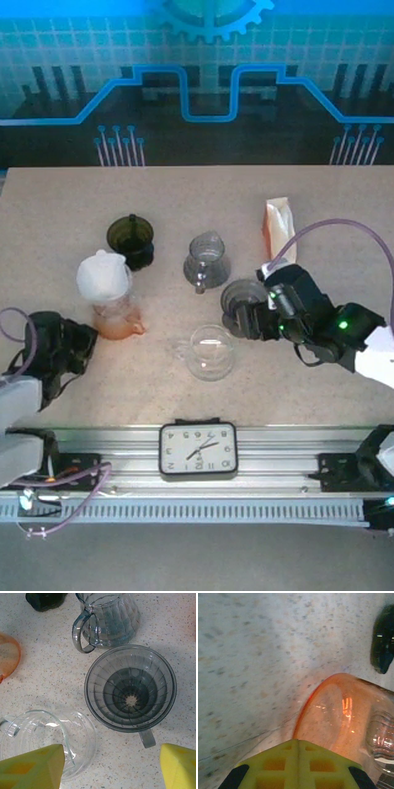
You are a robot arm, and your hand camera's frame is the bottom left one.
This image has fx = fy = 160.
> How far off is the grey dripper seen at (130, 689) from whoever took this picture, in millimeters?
248mm or so.
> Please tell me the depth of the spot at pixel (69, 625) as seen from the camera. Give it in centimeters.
Somewhere near 33.1cm.
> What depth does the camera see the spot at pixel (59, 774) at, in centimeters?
Close to 8.7cm.
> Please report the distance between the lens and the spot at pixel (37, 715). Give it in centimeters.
29.0cm, roughly.
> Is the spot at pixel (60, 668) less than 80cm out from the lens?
yep
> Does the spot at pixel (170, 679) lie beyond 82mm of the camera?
yep
